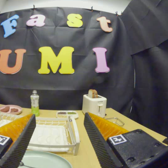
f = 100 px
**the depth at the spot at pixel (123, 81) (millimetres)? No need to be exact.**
1069 millimetres

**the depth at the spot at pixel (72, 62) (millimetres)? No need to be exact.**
925 millimetres

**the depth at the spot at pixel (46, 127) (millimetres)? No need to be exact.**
445 millimetres

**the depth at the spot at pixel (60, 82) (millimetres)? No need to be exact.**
894 millimetres

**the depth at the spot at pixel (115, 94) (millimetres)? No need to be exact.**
1070 millimetres

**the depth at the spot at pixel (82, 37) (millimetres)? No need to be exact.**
953 millimetres

